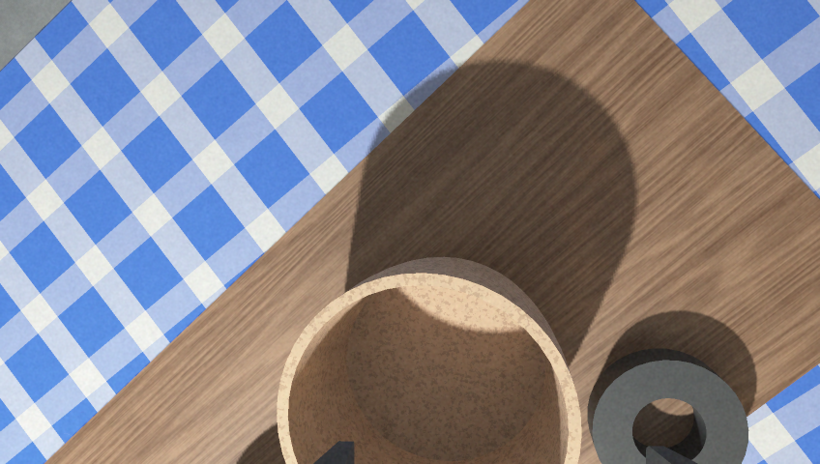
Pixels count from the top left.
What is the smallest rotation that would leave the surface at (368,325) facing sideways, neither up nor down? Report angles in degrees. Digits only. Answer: 90
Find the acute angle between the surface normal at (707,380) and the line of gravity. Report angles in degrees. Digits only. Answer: 0
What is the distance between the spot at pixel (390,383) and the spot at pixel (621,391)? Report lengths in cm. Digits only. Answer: 11.2
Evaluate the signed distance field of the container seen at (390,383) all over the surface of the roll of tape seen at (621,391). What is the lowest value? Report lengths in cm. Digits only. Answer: 1.6
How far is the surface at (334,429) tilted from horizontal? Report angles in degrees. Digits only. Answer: 87
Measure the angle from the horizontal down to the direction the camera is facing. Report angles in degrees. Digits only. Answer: 80
